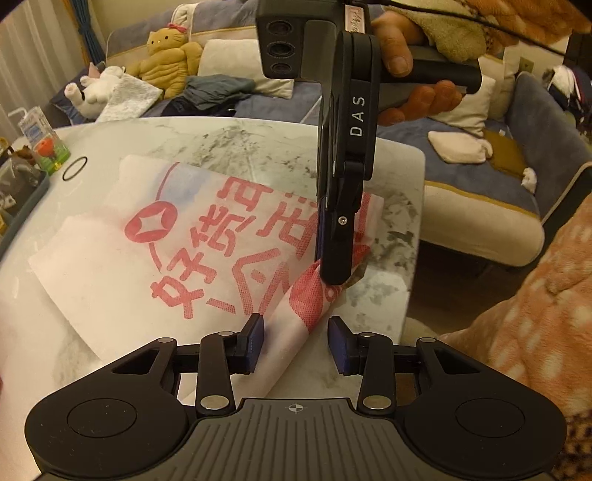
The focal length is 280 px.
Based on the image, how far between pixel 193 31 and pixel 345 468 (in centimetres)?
160.8

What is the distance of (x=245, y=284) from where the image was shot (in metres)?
0.19

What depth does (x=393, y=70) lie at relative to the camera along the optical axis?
4.41 inches

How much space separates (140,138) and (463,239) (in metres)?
0.79

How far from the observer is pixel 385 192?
227 millimetres

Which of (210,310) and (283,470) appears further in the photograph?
(210,310)

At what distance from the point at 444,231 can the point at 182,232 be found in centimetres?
68.7

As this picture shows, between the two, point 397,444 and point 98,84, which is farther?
point 98,84

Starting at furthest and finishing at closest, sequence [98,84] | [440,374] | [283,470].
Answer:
1. [98,84]
2. [440,374]
3. [283,470]

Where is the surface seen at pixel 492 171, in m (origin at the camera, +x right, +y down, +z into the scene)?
(0.616, -0.267, 0.675)

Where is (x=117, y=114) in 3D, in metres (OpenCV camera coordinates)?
(-0.845, -0.674, 0.979)

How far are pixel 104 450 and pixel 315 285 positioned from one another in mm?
140

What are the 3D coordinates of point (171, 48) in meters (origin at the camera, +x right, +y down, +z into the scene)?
(-0.632, -1.061, 1.000)

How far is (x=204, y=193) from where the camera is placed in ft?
0.79

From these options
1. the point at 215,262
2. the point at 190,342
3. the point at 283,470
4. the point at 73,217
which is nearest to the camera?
the point at 283,470

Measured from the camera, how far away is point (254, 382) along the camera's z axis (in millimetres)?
136

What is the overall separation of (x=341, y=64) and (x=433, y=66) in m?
0.08

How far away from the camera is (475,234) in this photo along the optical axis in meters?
0.64

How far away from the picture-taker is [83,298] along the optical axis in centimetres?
19.2

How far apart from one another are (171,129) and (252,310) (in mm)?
292

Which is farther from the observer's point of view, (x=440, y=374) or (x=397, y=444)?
(x=440, y=374)

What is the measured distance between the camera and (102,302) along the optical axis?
188 mm

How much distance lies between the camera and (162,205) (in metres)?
0.24
